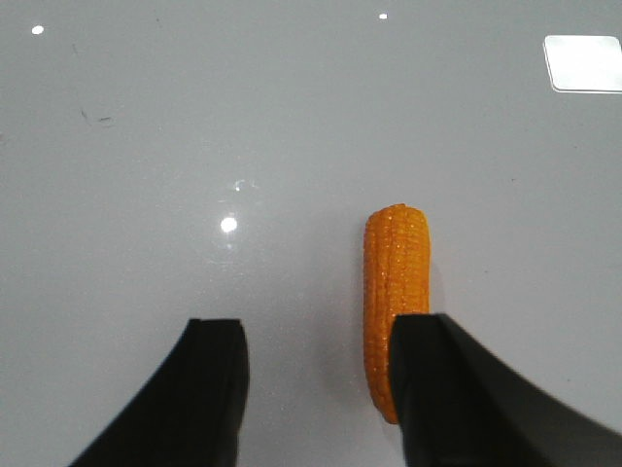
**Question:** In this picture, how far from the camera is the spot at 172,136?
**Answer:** 414mm

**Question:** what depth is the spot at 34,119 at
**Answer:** 431mm

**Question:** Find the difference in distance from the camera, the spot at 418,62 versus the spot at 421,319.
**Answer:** 333mm

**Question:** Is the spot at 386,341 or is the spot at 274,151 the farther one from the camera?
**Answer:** The spot at 274,151

